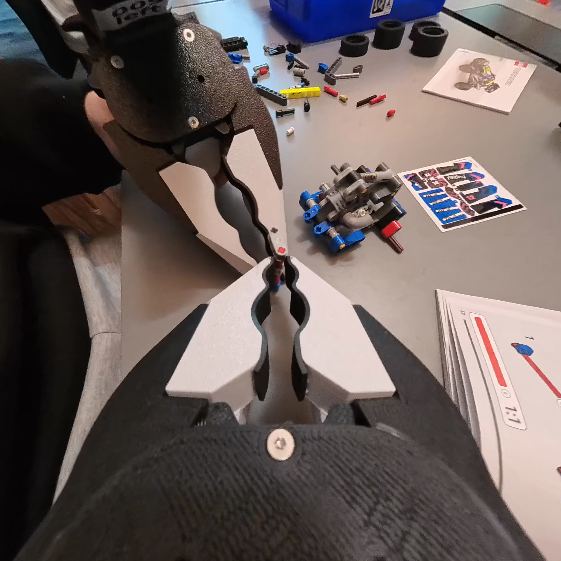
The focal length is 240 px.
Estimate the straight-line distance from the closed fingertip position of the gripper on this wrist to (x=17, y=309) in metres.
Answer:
0.205

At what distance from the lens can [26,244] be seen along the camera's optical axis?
236mm

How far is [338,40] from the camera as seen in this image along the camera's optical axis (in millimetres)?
398

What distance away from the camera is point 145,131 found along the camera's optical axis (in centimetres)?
13.1

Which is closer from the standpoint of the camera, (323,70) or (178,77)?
(178,77)

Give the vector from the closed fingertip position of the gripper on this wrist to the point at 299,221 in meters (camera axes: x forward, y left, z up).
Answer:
(0.063, -0.018, 0.040)

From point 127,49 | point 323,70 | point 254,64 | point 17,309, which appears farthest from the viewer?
point 254,64

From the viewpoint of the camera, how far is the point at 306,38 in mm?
393

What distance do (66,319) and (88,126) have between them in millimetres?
174

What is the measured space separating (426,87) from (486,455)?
40.5 cm

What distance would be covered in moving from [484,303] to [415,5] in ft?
1.809

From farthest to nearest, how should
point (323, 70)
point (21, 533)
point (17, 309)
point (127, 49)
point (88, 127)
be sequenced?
point (323, 70) > point (88, 127) > point (17, 309) > point (21, 533) > point (127, 49)

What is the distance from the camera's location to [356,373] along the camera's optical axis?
6.9 centimetres

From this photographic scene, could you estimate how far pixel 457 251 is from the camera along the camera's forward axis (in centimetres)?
19.5

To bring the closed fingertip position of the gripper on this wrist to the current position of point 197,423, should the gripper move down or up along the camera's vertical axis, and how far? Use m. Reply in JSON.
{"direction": "down", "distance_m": 0.050}

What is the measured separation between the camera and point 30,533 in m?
0.147

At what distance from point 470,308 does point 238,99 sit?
20.9cm

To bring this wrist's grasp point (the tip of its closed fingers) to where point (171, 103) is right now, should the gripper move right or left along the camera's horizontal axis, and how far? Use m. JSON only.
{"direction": "left", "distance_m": 0.061}

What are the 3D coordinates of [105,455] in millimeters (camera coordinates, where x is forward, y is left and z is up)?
(51, 38, -38)

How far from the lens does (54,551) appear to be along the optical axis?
0.038 m

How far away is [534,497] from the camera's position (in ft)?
0.349

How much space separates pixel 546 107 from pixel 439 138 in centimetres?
15.1

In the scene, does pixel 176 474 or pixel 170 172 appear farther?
pixel 170 172

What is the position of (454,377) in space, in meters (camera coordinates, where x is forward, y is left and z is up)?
(0.144, -0.106, -0.059)

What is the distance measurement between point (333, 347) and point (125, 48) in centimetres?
17.8

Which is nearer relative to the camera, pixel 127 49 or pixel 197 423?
pixel 197 423

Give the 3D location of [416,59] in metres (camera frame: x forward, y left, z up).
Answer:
(0.355, -0.205, 0.333)
